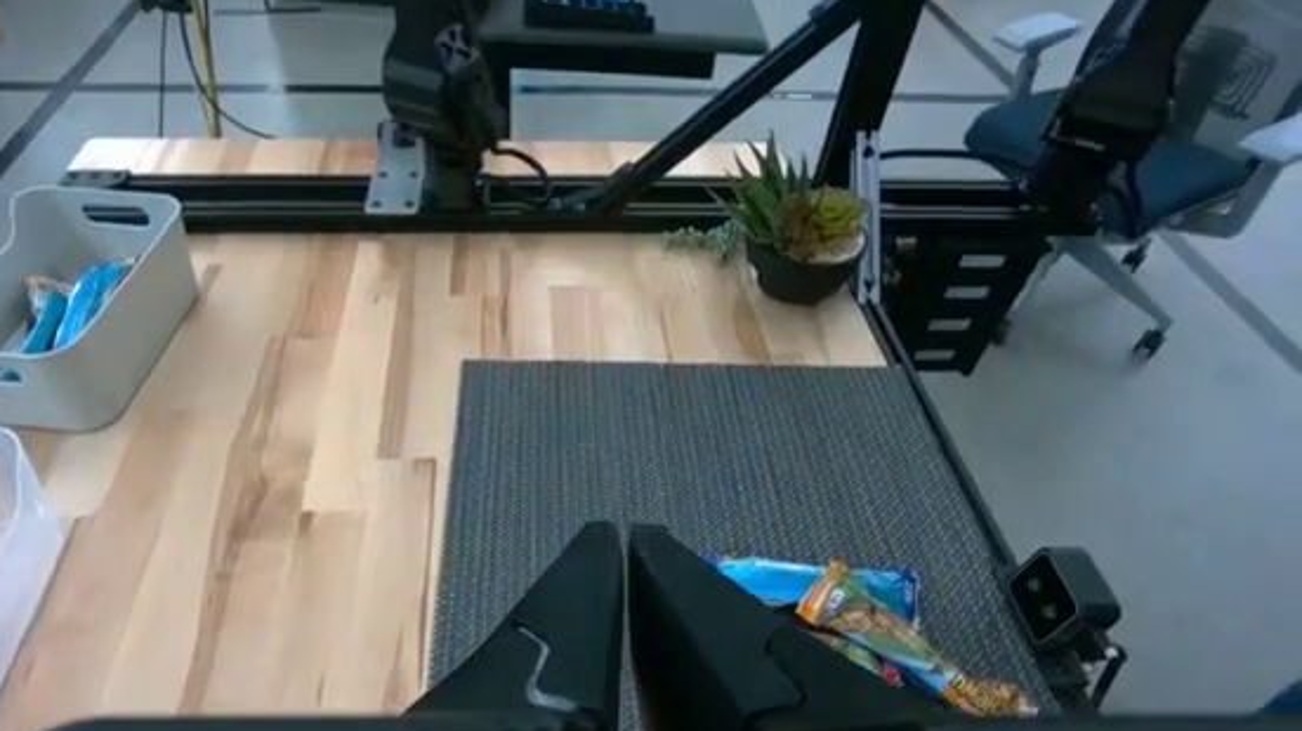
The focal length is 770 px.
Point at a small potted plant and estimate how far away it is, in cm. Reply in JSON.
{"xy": [800, 218], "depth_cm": 62.9}
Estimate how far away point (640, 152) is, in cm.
82.1
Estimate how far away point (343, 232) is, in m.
0.721
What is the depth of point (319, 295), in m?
0.658
